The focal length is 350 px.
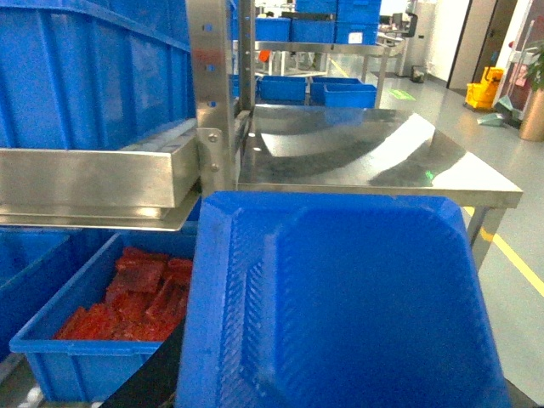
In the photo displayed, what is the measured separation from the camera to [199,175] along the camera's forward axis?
54.3cm

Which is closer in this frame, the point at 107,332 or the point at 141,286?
the point at 107,332

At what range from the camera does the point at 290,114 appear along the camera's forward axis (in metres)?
1.088

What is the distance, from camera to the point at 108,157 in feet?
1.295

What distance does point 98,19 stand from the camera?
0.385 metres

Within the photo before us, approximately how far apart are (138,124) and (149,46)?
0.440ft

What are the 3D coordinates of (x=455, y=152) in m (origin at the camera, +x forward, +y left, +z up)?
(0.836, -0.428, 0.148)

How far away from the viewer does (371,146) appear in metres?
0.857

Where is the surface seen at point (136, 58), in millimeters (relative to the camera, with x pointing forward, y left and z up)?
(497, 209, 226)

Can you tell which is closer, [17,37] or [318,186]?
[17,37]

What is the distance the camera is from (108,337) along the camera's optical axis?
75.7 centimetres

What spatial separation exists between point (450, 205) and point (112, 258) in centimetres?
107.7

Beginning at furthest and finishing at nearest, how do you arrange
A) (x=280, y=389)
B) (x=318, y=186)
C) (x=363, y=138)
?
(x=363, y=138)
(x=318, y=186)
(x=280, y=389)

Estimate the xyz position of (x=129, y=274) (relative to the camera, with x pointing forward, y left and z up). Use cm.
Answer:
(97.6, 42.8, -17.7)

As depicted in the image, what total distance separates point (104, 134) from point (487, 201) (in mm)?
680

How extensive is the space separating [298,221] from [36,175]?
1.431ft

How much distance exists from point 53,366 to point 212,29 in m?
0.680

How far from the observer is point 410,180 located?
27.27 inches

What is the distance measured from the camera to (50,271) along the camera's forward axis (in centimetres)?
94.4

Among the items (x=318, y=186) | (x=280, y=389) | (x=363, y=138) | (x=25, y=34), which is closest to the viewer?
(x=280, y=389)

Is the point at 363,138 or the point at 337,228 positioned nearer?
the point at 337,228

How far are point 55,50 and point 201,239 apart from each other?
0.403 metres

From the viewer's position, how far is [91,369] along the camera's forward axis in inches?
26.19
